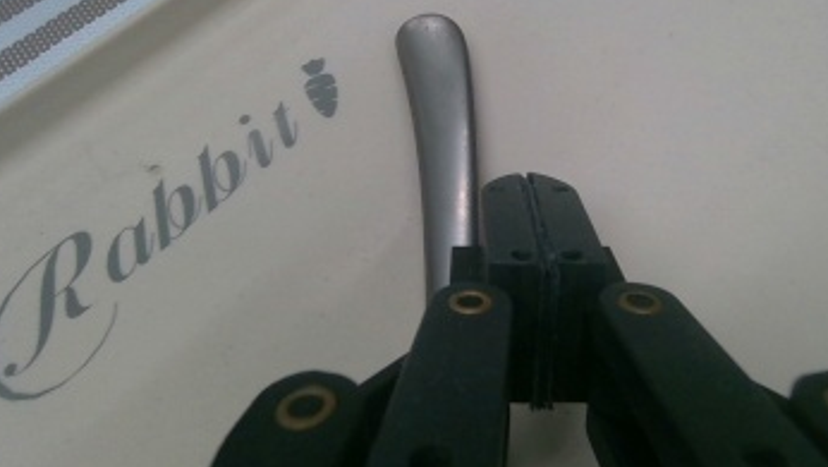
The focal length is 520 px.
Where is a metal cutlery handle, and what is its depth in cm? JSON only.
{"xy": [441, 128], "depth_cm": 12.5}
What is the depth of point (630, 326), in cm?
6.5
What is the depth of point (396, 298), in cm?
11.1
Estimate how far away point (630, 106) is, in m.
0.127
